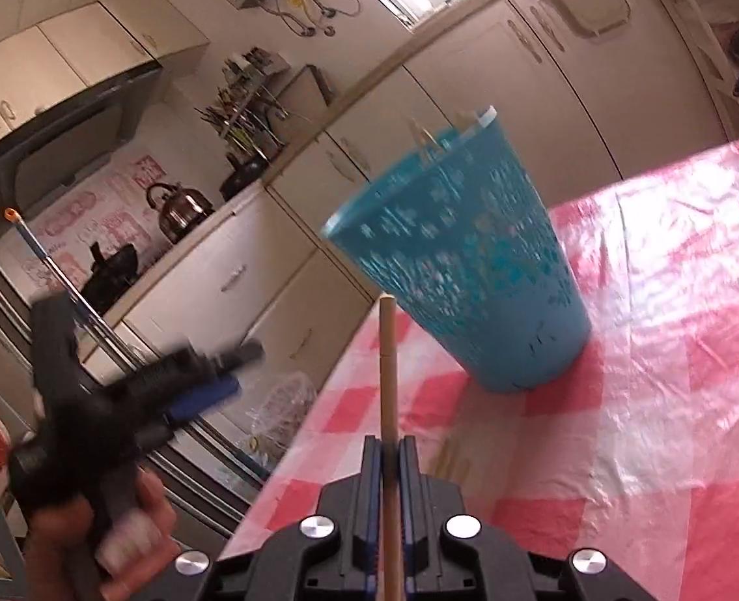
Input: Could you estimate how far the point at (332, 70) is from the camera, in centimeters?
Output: 162.9 cm
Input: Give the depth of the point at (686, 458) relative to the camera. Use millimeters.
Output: 130 mm
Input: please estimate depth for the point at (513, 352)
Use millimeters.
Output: 231 mm
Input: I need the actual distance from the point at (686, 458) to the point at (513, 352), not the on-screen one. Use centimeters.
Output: 12.2 cm
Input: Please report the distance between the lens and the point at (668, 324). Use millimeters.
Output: 196 mm
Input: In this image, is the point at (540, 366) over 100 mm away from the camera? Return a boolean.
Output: true
